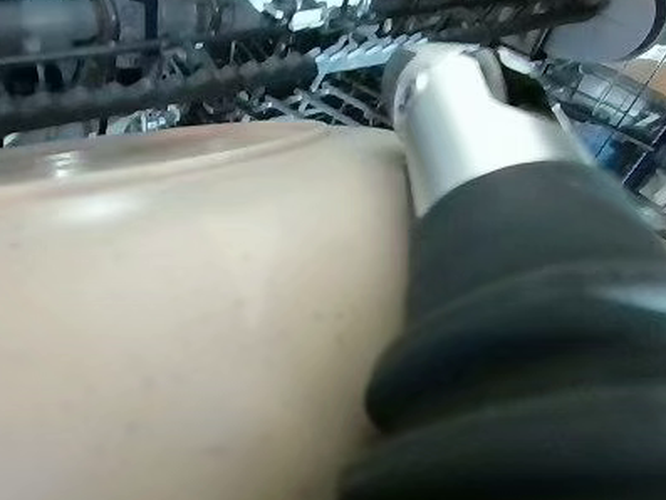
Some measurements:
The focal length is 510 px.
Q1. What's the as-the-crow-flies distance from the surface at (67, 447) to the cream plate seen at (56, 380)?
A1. 0.008 m

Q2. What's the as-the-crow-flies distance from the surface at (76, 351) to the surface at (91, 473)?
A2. 0.014 m

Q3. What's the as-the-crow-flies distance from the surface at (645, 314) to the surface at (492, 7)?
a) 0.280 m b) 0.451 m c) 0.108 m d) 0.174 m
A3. a) 0.280 m

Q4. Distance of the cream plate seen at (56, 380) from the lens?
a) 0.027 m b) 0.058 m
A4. b) 0.058 m

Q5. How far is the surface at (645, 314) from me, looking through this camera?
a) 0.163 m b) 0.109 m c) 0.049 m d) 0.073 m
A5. c) 0.049 m

